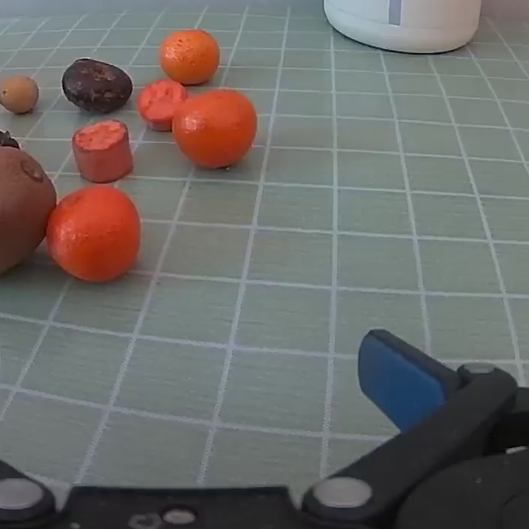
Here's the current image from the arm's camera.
### What depth does the camera see the dark wrinkled fruit near column 95, row 87 at? In m, please. No need to be exact.
About 0.34 metres.

### Jaw opening for the orange near column 95, row 229? In m, please. No need to be exact.
About 0.04 metres.

### Find the depth of the orange near column 95, row 229. In m, please. No need to be exact.
About 0.22 metres.

### From the dark wrinkled fruit near column 95, row 87, how far is the orange near column 95, row 229? In m, please. No need to be exact.
About 0.15 metres.

